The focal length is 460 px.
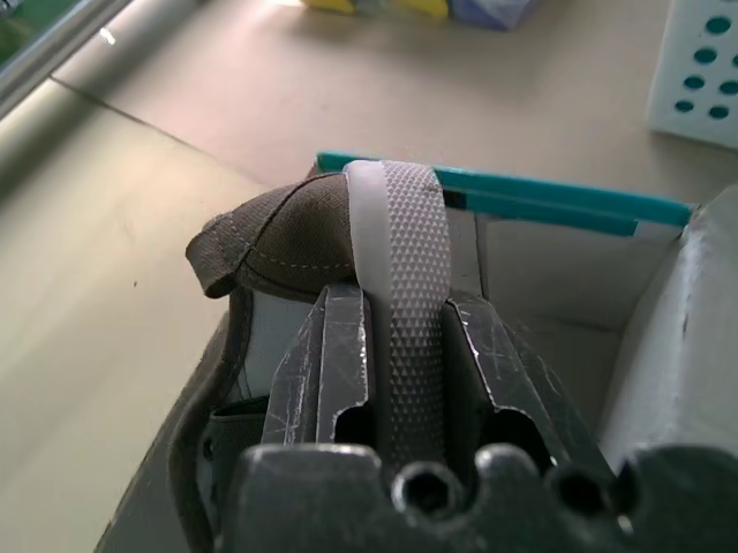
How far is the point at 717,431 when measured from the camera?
0.354ft

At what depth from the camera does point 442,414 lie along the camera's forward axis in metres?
0.084

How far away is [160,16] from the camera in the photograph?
47.7cm

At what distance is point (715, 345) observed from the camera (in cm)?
11.4

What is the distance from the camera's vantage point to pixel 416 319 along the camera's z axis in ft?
0.283

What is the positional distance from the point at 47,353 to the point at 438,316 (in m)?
0.301

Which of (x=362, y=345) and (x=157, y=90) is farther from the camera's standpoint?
(x=157, y=90)

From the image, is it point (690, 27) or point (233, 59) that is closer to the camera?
point (690, 27)

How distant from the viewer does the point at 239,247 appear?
112 millimetres

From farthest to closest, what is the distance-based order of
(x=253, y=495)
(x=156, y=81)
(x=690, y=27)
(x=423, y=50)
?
(x=156, y=81) > (x=423, y=50) > (x=690, y=27) > (x=253, y=495)

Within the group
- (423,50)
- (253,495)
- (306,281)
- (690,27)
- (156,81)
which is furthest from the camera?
(156,81)

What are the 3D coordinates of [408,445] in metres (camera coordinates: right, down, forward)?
(0.008, 0.030, 0.081)

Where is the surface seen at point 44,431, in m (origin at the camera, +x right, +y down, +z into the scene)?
(-0.185, 0.091, 0.261)

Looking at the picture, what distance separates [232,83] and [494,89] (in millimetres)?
222

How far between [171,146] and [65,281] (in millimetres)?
131

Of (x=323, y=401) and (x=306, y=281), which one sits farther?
(x=306, y=281)

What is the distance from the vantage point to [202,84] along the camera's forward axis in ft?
1.318

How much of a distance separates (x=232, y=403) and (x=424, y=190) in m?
0.080

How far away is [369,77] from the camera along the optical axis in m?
0.346

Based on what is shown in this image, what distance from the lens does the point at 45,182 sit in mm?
386

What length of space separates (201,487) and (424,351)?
0.087m

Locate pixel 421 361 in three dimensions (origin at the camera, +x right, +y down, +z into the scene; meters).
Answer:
(0.011, 0.016, 0.085)

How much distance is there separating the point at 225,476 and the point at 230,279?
0.191 feet
